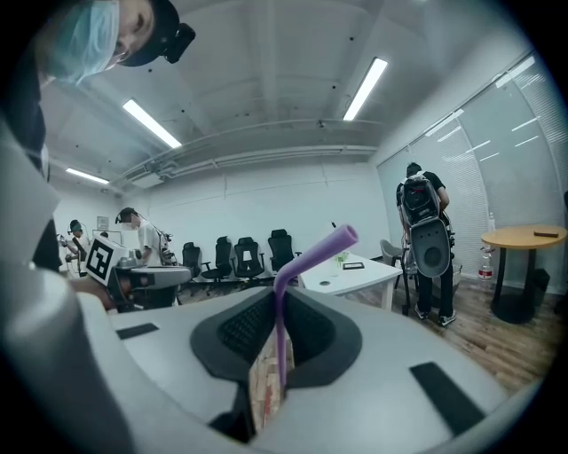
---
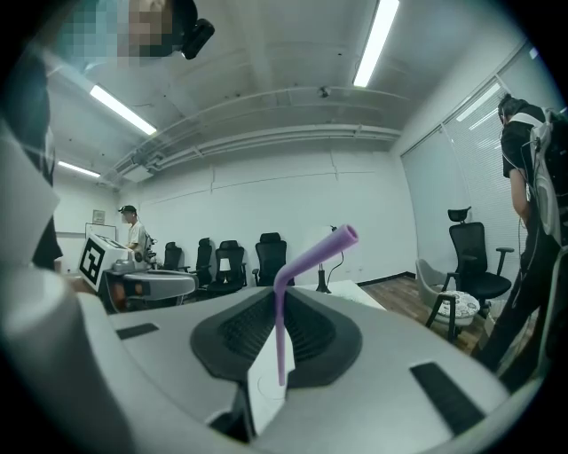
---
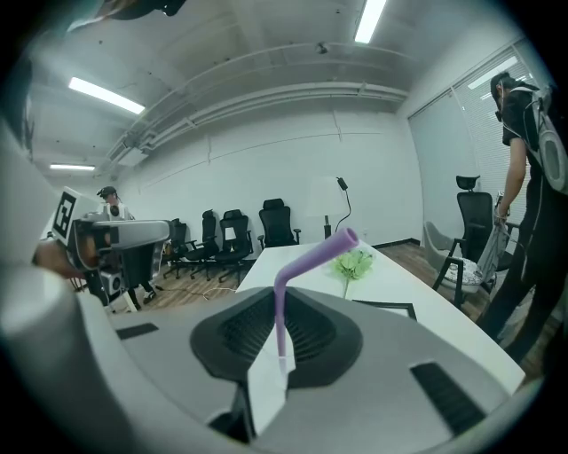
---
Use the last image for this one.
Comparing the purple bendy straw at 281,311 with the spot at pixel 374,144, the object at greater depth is the spot at pixel 374,144.
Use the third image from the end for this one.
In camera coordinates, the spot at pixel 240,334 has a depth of 0.06 metres.
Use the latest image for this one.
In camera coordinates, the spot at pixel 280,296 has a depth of 0.10 metres.
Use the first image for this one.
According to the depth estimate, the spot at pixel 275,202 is 3.06 metres from the camera.
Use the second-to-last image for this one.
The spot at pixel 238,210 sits 2.41 metres from the camera.
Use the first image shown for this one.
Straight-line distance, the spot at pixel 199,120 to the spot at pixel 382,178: 4.43 metres.
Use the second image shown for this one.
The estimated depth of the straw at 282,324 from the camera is 0.10 metres.
